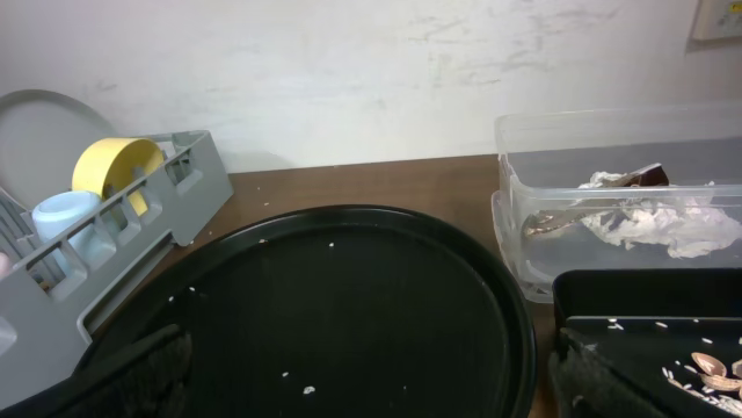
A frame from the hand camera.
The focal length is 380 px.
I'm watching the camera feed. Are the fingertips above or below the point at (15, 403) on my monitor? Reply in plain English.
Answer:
In the shot, the fingertips are above the point at (15, 403).
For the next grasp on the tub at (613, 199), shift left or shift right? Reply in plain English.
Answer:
Relative to the gripper, the tub at (613, 199) is on the right.
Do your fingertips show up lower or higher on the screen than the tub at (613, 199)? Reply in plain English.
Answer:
In the frame, the fingertips appear lower than the tub at (613, 199).
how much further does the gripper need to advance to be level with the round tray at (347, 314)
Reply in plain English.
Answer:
The axial distance from the jaws to the round tray at (347, 314) is 191 mm.
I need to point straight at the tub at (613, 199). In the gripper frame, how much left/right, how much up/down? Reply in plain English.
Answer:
The in-plane displacement from the gripper axis to the tub at (613, 199) amounts to 172 mm right and 32 mm down.
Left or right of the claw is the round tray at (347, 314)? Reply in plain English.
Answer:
In this image, the round tray at (347, 314) sits on the gripper's left.
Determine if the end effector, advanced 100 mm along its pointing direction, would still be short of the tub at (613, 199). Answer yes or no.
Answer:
yes
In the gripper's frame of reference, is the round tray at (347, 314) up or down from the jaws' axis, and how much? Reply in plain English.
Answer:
The gripper's vertical error to the round tray at (347, 314), expressed in its own frame, is 152 mm down.
